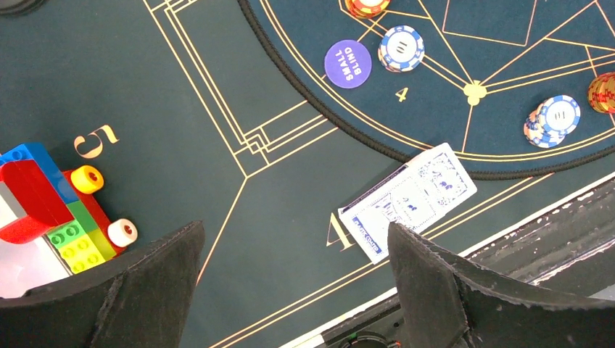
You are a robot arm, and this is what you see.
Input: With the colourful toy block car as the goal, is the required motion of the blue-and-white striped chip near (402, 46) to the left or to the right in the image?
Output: left
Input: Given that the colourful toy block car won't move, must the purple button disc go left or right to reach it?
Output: left
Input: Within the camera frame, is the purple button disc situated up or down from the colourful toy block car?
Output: up
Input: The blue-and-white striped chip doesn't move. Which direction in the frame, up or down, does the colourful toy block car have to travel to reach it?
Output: up
